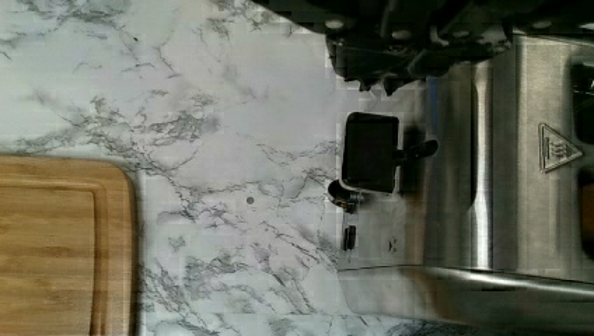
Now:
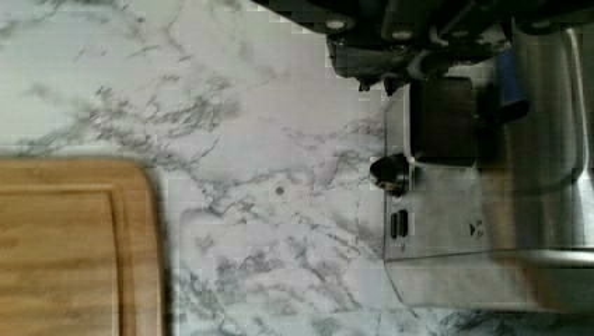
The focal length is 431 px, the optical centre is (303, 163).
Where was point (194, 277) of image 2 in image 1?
[164, 273]
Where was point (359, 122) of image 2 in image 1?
[328, 143]
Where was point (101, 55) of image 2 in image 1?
[98, 66]
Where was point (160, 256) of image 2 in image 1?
[134, 251]
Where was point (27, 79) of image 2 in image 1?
[30, 83]
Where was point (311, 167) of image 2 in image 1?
[281, 181]
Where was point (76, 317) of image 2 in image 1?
[54, 300]
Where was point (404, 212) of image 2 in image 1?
[353, 227]
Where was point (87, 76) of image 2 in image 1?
[84, 84]
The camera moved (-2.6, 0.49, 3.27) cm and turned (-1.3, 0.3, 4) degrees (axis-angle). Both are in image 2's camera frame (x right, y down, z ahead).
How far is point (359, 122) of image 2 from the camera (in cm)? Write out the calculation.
In image 1: (328, 143)
Lens distortion: small
Without the rotation = (328, 143) rotated by (1.3, -0.3, -4) degrees = (324, 132)
Parallax in x = 324 - 359 = -35 px
Pixels from centre = 324 - 303 = 21 px
Depth = (focal length × move right - pixels from centre × move ahead) / parallax = (431 × (-2.6) - 21 × 3.27) / (-35) = (-1120.6 - 68.67) / (-35) = -1189.27 / (-35) = 34.0 cm
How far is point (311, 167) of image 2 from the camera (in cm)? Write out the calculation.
In image 1: (281, 181)
Lens distortion: small
Without the rotation = (281, 181) rotated by (1.3, -0.3, -4) degrees = (280, 173)
Parallax in x = 280 - 311 = -31 px
Pixels from centre = 280 - 303 = -23 px
Depth = (focal length × move right - pixels from centre × move ahead) / parallax = (431 × (-2.6) - (-23) × 3.27) / (-31) = (-1120.6 - (-75.21)) / (-31) = -1045.39 / (-31) = 33.7 cm
